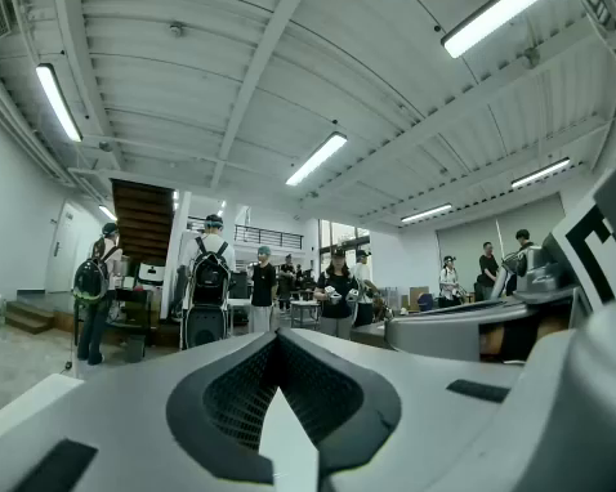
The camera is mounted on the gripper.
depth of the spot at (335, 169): 9.7 feet
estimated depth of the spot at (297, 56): 3.9 feet
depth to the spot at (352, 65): 4.2 feet
